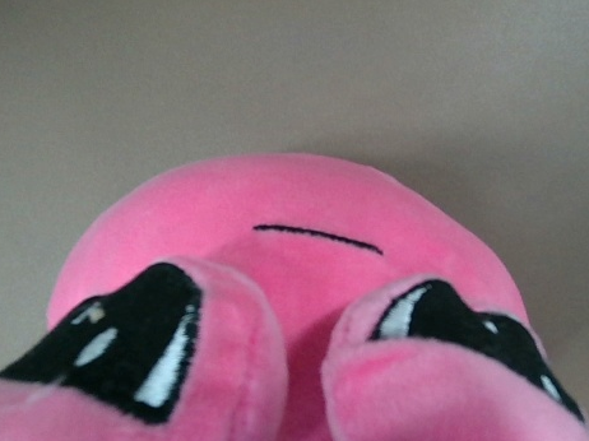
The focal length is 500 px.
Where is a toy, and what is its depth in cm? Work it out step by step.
Pixel: (222, 337)
Edge pixels: (1, 371), (550, 371)
Size in pixels = 550 - 1 = 549 px
Physical size: about 11.6 cm
Distance from the camera = focal length * physical size / size in pixels = 500 * 11.6 / 549 = 10.6 cm
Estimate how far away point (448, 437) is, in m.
0.089
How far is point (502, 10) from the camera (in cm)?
23.6
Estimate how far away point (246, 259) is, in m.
0.147
